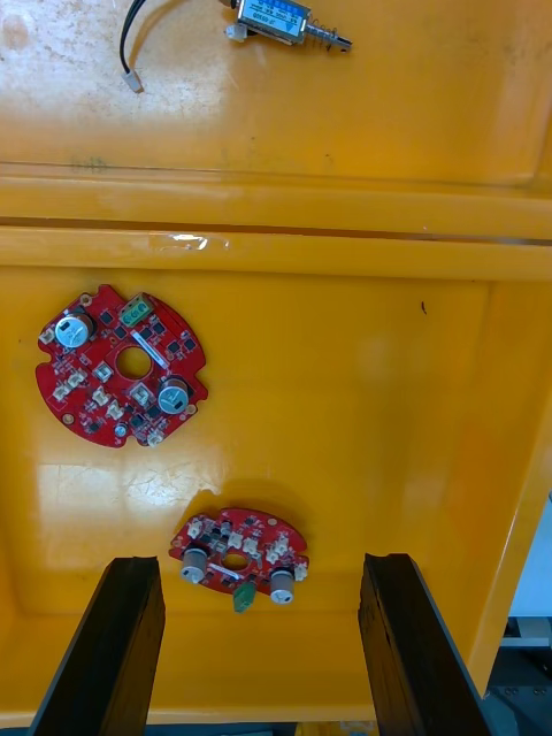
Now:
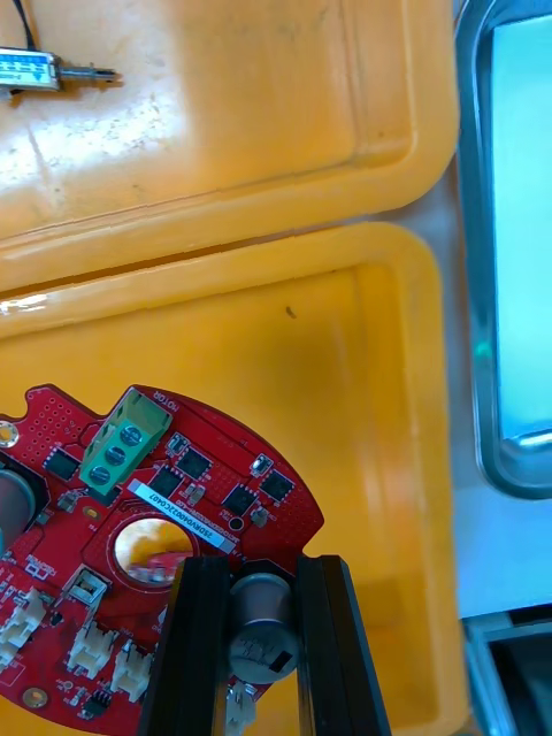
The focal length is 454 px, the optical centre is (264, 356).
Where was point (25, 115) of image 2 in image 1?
[250, 58]
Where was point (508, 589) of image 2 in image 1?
[518, 600]
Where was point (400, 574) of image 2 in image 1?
[436, 568]
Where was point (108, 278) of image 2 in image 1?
[333, 237]
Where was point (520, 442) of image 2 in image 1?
out of view
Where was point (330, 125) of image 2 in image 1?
[517, 150]
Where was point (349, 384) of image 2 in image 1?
[449, 386]
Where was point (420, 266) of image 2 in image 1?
out of view
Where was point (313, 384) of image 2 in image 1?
[419, 379]
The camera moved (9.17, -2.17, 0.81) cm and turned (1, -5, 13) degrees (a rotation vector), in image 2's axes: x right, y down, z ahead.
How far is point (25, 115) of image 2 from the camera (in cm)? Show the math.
Same point in image 1: (250, 58)
Lens distortion: small
Corrected for the turn = (250, 58) rotated by (-1, 5, -13) degrees = (224, 77)
Disparity in x = 224 - 25 = 199 px
Pixels from centre = 224 - 264 = -40 px
Depth = (focal length · move right - pixels from centre · move ahead) / disparity = (454 · 9.17 - (-40) · 0.81) / 199 = (4163.18 - (-32.4)) / 199 = 4195.58 / 199 = 21.1 cm
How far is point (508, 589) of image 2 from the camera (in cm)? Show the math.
Same point in image 1: (518, 600)
Lens distortion: small
Corrected for the turn = (518, 600) rotated by (-1, 5, -13) degrees = (629, 553)
Disparity in x = 629 - 508 = 121 px
Pixels from centre = 629 - 264 = 365 px
Depth = (focal length · move right - pixels from centre · move ahead) / disparity = (454 · 9.17 - 365 · 0.81) / 121 = (4163.18 - 295.65) / 121 = 3867.53 / 121 = 32.0 cm
